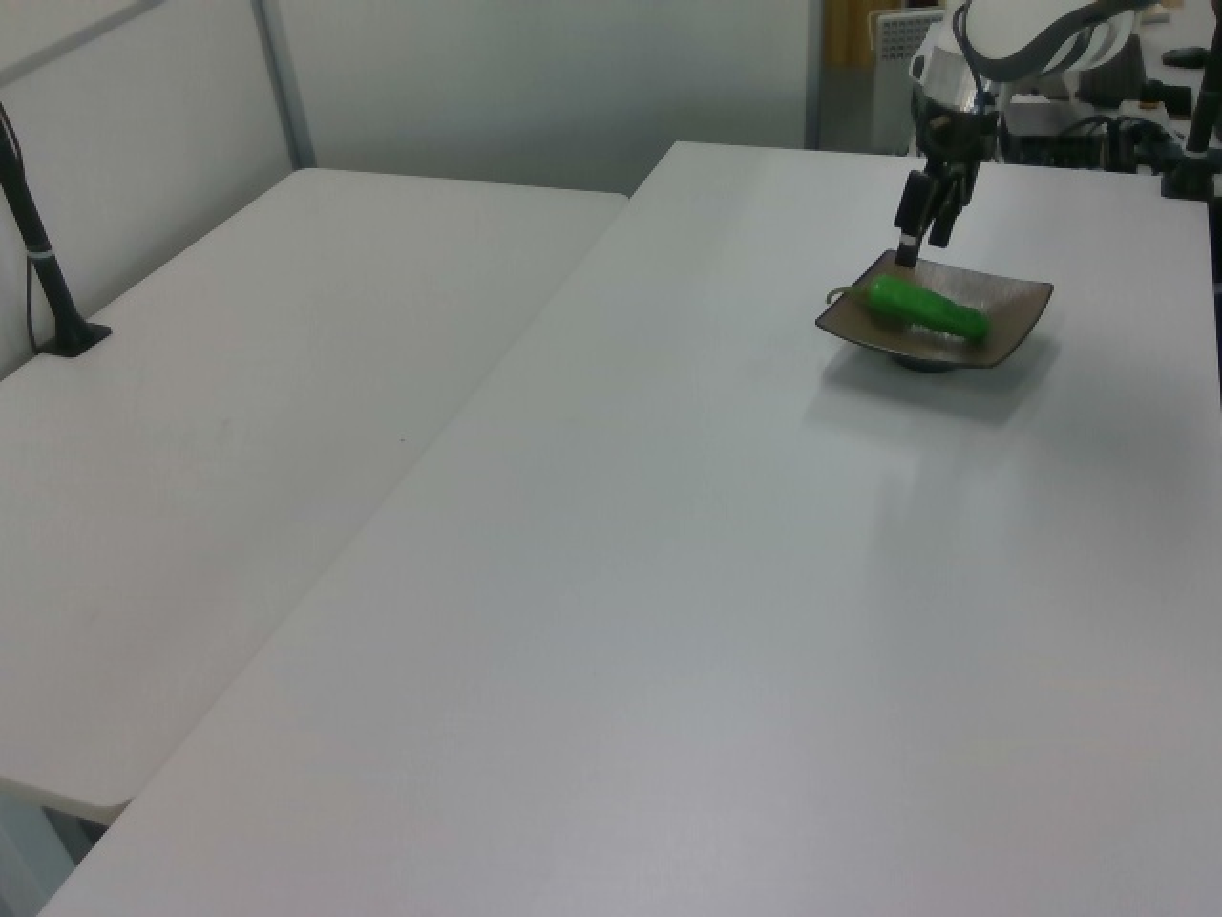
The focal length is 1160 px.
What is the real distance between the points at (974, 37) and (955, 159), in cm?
17.5
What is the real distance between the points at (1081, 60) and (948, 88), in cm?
13.7
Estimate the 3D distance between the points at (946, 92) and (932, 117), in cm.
3.3
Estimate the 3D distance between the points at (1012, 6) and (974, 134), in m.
0.191
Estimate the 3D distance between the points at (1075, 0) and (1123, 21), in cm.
12.1
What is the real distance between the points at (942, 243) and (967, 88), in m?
0.203
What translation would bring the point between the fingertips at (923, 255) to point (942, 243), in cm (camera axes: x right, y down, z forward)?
2.9, -1.8, 2.7
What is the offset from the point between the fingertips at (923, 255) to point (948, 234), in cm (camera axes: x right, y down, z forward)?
3.3, -2.7, 2.0
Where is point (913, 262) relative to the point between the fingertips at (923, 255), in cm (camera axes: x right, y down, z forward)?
-2.2, 1.6, -4.3
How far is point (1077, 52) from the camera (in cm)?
104.7
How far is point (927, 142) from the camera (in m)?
1.208
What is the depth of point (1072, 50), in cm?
103.8
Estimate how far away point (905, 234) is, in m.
1.231
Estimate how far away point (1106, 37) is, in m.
1.060
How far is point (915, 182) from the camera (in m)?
1.193
